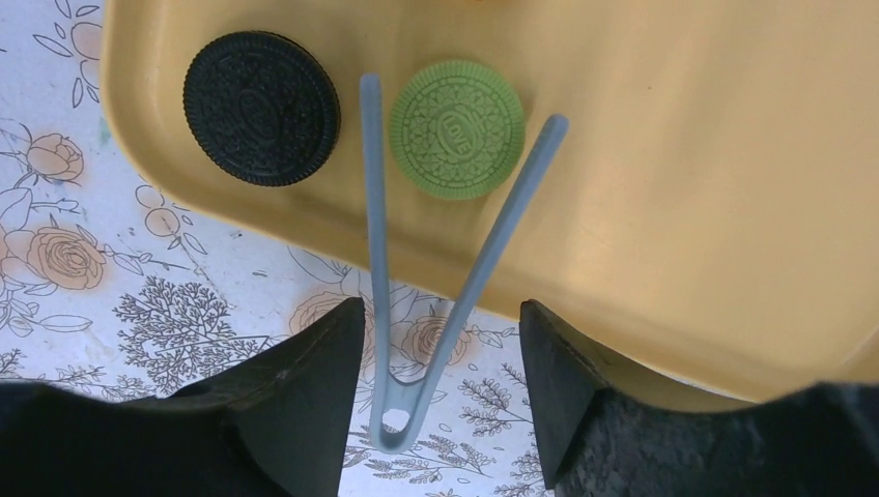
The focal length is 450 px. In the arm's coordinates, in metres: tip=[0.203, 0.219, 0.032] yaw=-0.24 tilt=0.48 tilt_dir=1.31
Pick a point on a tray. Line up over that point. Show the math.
Tray: pixel (693, 245)
Going straight down, the gripper lands at: (441, 282)
Error right in the image ≈ 0.096 m
Error up in the image ≈ 0.010 m
Image right, in the arm's axes = (cos(yaw), sin(yaw)) = (cos(-0.24), sin(-0.24)) = (0.971, -0.238)
Image up, in the arm's axes = (-sin(yaw), cos(yaw)) = (0.238, 0.971)
Move = error right · image right + error up · image up = 0.096 · (0.971, -0.238) + 0.010 · (0.238, 0.971) = (0.096, -0.013) m
New position = tip + move = (0.203, 0.219) + (0.096, -0.013) = (0.299, 0.206) m
Distance to move = √(0.096² + (-0.013)²) = 0.097 m
Lined up already (within 0.02 m)? 0.097 ≥ 0.02, so no
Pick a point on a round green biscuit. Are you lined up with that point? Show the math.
Round green biscuit: pixel (456, 137)
Going straight down, the gripper lands at: (441, 282)
Error right in the image ≈ 0.006 m
Error up in the image ≈ 0.053 m
Image right, in the arm's axes = (cos(yaw), sin(yaw)) = (cos(-0.24), sin(-0.24)) = (0.971, -0.238)
Image up, in the arm's axes = (-sin(yaw), cos(yaw)) = (0.238, 0.971)
Move = error right · image right + error up · image up = 0.006 · (0.971, -0.238) + 0.053 · (0.238, 0.971) = (0.018, 0.050) m
New position = tip + move = (0.203, 0.219) + (0.018, 0.050) = (0.221, 0.269) m
Distance to move = √(0.018² + 0.050²) = 0.053 m
Lined up (within 0.02 m)? 0.053 ≥ 0.02, so no
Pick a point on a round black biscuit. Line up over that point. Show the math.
Round black biscuit: pixel (260, 98)
Going straight down, the gripper lands at: (441, 282)
Error right in the image ≈ -0.052 m
Error up in the image ≈ 0.066 m
Image right, in the arm's axes = (cos(yaw), sin(yaw)) = (cos(-0.24), sin(-0.24)) = (0.971, -0.238)
Image up, in the arm's axes = (-sin(yaw), cos(yaw)) = (0.238, 0.971)
Move = error right · image right + error up · image up = -0.052 · (0.971, -0.238) + 0.066 · (0.238, 0.971) = (-0.035, 0.076) m
New position = tip + move = (0.203, 0.219) + (-0.035, 0.076) = (0.168, 0.295) m
Distance to move = √((-0.035)² + 0.076²) = 0.084 m
Lined up already (within 0.02 m)? 0.084 ≥ 0.02, so no
